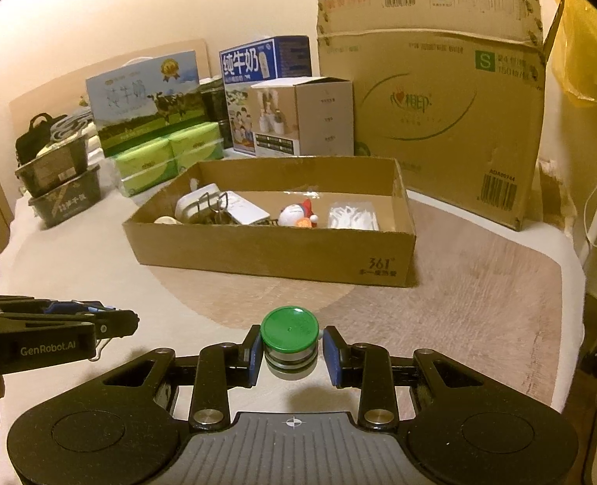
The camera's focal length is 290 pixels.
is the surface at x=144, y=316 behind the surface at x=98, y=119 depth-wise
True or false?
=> False
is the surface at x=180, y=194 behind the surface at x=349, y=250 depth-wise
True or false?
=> True
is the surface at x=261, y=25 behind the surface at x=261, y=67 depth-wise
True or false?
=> True
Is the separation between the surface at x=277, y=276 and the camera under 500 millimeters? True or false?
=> True
